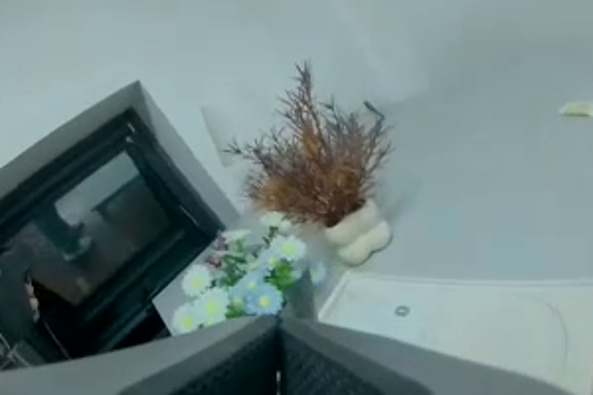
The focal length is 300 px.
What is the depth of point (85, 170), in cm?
106.4
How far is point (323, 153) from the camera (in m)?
0.354
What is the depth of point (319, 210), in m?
0.403
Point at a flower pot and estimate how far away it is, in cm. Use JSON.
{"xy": [360, 234], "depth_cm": 41.9}
